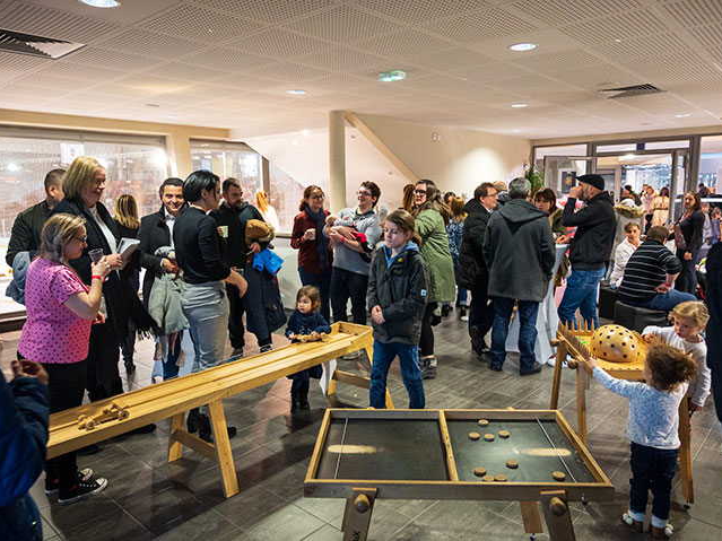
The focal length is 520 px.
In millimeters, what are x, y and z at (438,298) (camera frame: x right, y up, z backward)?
(653, -236, -4317)

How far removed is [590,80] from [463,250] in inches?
100

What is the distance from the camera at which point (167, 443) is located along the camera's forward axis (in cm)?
322

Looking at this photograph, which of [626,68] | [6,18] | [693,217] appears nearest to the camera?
[6,18]

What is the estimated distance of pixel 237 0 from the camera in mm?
3175

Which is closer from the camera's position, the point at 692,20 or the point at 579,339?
the point at 579,339

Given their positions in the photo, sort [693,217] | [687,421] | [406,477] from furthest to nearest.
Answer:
[693,217]
[687,421]
[406,477]

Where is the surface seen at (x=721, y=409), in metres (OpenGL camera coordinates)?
(0.86, -0.33, -1.23)

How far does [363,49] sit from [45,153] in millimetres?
6028

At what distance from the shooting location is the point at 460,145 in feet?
33.9

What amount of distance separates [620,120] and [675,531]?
8.27m

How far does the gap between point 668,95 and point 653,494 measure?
5934mm

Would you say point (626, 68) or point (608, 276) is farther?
point (608, 276)

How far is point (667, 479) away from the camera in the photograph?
2.20 metres

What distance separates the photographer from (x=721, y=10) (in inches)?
133

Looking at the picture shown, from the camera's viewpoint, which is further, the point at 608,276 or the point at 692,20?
the point at 608,276

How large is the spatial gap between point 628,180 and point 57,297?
11918 mm

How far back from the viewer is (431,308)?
4.38 m

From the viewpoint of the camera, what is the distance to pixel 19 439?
3.76 feet

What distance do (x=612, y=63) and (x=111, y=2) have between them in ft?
13.9

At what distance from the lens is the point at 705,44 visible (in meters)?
4.17

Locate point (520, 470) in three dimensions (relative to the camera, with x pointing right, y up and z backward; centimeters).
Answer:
(57, -72, -185)

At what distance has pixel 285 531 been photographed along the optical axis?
2331 millimetres
